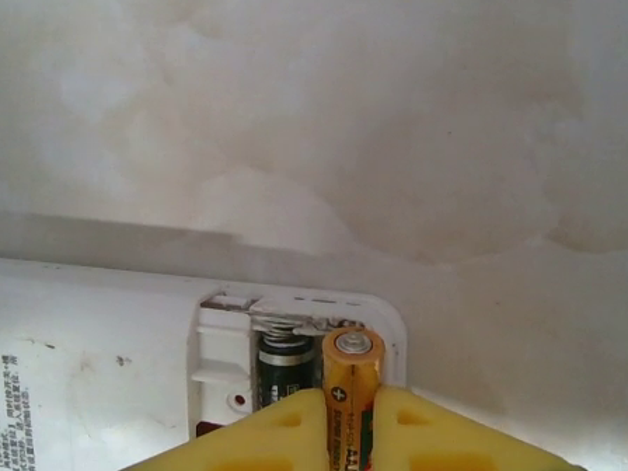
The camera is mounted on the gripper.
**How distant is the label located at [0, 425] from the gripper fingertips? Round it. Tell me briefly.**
About 7 cm from the label located at [0, 425].

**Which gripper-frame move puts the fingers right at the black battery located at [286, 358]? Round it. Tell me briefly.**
1 cm to the left, 1 cm up and 1 cm forward.

